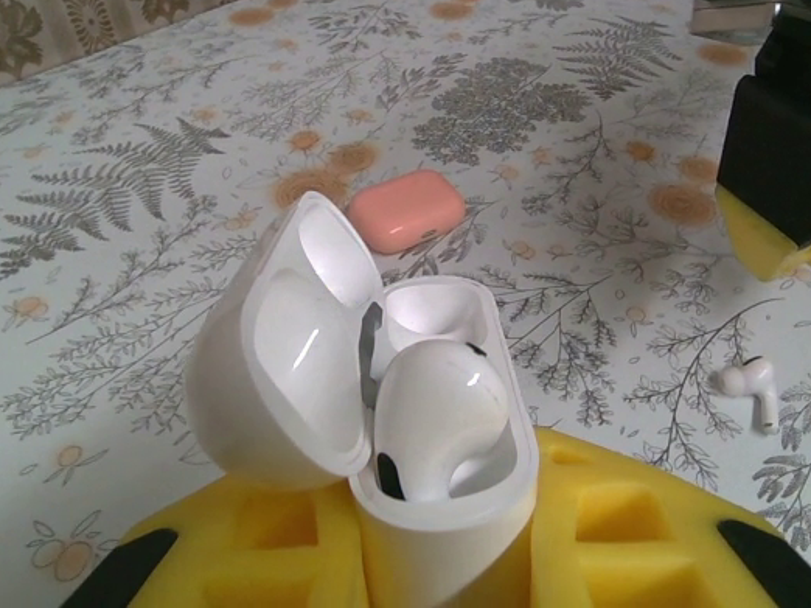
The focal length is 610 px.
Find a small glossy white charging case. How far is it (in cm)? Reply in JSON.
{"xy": [280, 391], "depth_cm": 6.0}
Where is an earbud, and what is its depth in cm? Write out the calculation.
Position in the image: (442, 406)
Endpoints: (374, 416), (506, 425)
Apparent size = √((506 - 374)² + (425 - 416)²) = 132 px
Actual size ≈ 1.4 cm
Depth = focal length · actual size / apparent size = 610 · 1.4 / 132 = 6.5 cm
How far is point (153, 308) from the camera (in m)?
0.293
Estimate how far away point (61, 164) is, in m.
0.378
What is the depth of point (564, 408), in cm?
25.6
